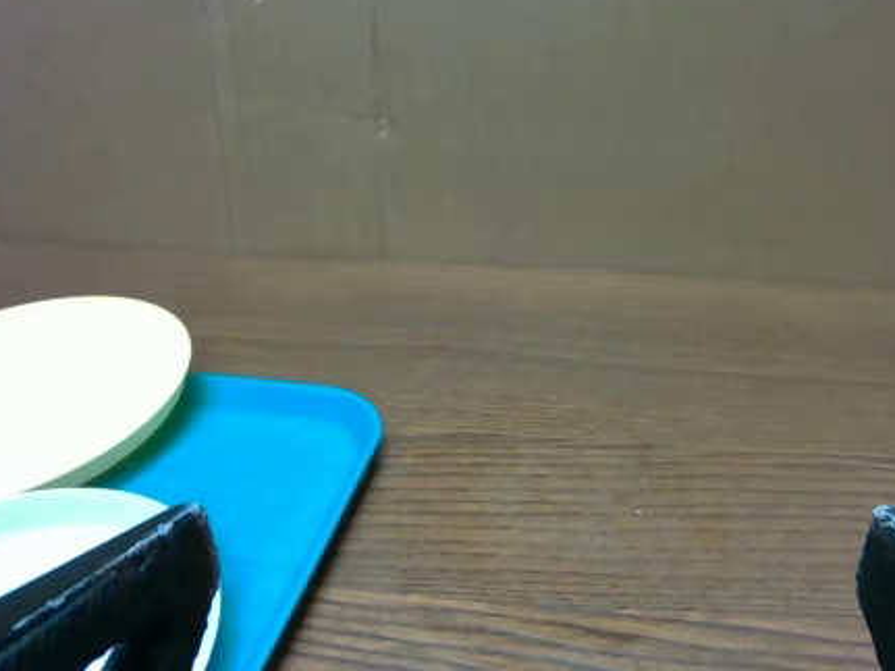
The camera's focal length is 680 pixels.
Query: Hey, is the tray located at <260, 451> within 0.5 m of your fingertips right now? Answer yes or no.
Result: yes
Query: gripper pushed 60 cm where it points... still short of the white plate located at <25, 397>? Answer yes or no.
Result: no
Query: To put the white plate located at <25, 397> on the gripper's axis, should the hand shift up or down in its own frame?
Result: down
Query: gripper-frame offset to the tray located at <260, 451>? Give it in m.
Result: 0.155 m to the left, 0.165 m down, 0.233 m forward
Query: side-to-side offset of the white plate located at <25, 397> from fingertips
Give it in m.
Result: 0.308 m to the left
